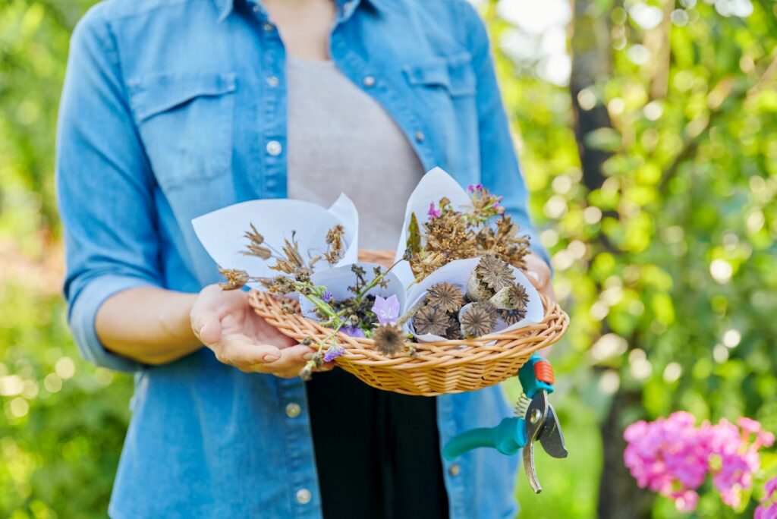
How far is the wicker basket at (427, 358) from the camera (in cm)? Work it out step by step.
Opposite edges: (254, 312), (568, 316)
Actual size ≈ 33.8 cm
Apparent size = √((568 - 254)² + (316 - 312)²) = 314 px
Focal length ≈ 780 px
Depth = focal length · actual size / apparent size = 780 · 33.8 / 314 = 84.0 cm
